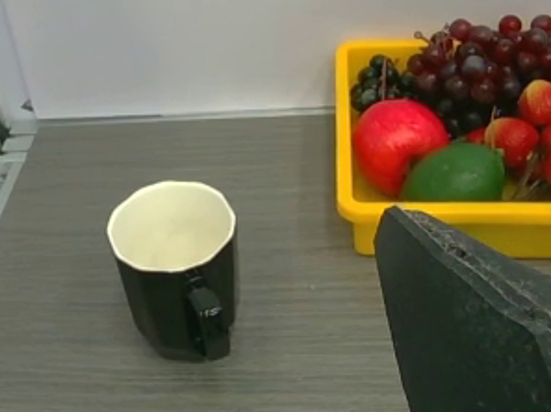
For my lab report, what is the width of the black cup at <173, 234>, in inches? 3 in
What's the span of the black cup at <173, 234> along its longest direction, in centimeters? 12 cm
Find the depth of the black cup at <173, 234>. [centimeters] 51 cm
